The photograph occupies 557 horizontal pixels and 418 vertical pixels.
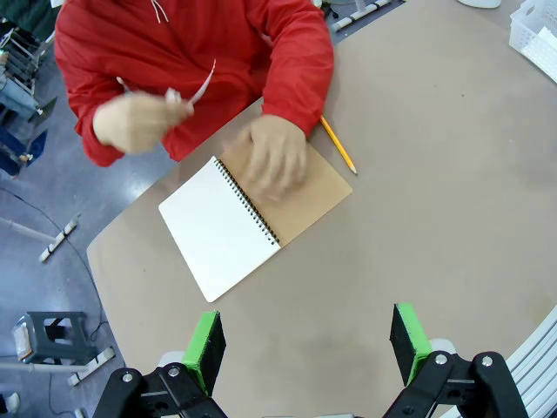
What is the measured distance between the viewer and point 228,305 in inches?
18.17

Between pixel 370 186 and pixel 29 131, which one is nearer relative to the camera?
pixel 370 186

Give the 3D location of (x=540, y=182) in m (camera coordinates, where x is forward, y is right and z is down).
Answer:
(0.362, 0.408, -0.047)

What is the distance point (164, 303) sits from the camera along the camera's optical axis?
1.627 feet

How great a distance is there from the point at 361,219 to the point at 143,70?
456mm

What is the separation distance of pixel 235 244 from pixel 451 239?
32.0 cm

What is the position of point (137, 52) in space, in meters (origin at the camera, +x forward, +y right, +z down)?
(0.472, -0.247, -0.284)

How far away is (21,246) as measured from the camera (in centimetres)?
209.8

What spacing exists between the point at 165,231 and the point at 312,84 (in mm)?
354

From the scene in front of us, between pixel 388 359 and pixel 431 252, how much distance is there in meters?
0.155

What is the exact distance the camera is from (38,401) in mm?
1568

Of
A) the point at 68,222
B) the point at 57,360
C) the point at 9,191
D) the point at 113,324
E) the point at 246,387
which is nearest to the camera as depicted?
the point at 246,387

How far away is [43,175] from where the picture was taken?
2.249m

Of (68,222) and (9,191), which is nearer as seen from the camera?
(68,222)

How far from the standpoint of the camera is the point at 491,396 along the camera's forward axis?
0.066 meters

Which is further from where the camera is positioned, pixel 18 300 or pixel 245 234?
pixel 18 300

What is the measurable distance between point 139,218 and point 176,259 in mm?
128

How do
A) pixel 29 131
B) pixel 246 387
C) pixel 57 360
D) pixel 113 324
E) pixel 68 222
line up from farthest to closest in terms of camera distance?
pixel 29 131
pixel 68 222
pixel 57 360
pixel 113 324
pixel 246 387

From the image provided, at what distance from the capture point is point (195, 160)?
56.8cm

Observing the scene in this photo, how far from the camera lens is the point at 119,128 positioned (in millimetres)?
391

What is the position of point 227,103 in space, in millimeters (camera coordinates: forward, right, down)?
(630, -104, -230)

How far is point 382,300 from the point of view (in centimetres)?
39.6

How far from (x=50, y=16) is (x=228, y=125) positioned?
449.2 centimetres
